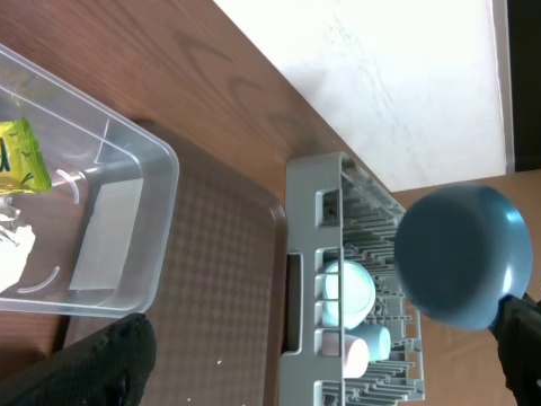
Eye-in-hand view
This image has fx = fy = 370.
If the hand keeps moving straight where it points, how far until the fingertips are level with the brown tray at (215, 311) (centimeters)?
26.7 centimetres

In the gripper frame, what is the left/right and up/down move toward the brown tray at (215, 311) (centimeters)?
left by 13.2 centimetres; down by 23.8 centimetres

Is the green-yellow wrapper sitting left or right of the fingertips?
left

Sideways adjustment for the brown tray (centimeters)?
left by 13.2 centimetres

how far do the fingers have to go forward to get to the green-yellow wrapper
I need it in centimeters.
14.5 centimetres

